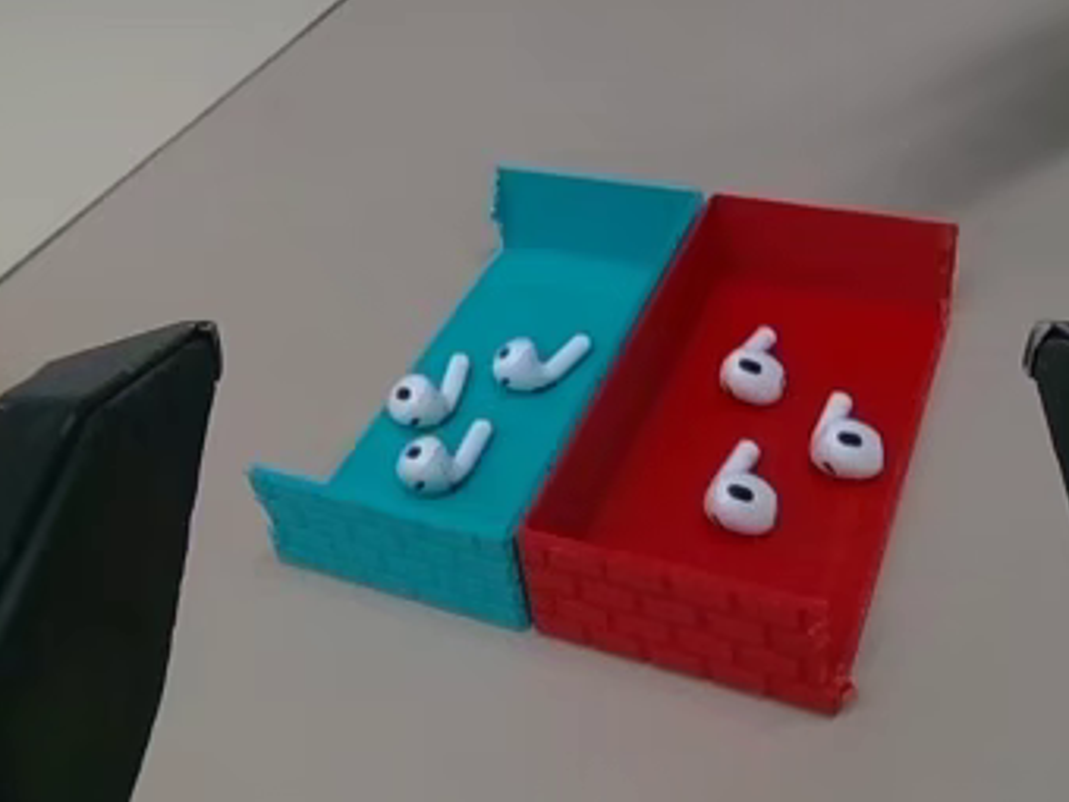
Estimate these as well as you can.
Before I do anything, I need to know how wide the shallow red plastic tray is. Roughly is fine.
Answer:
About 8 centimeters across.
